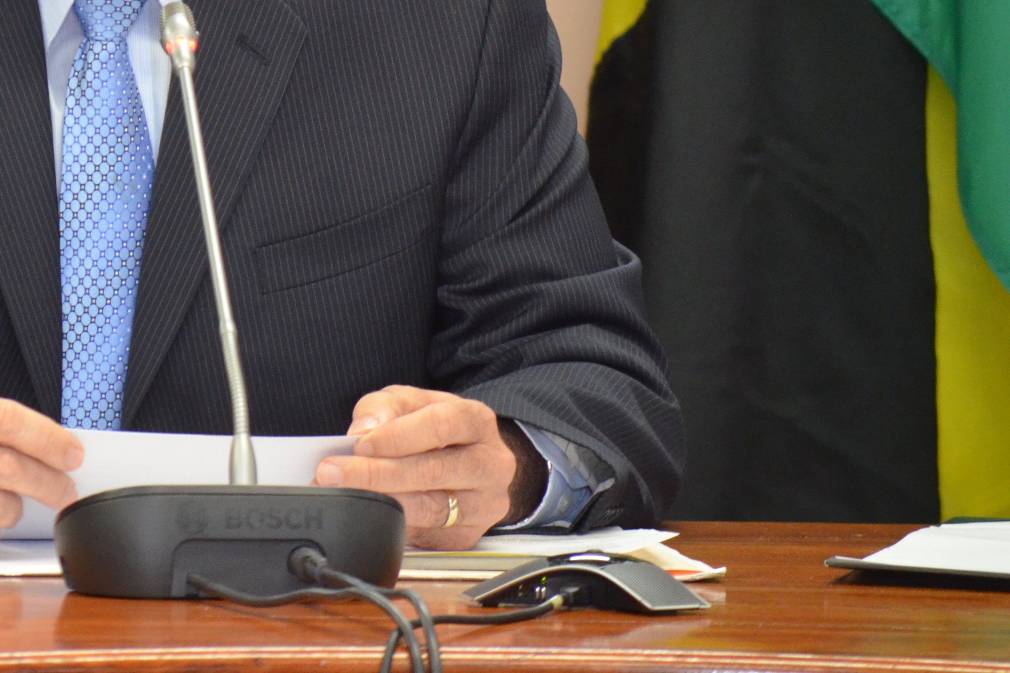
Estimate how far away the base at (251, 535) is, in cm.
885.0
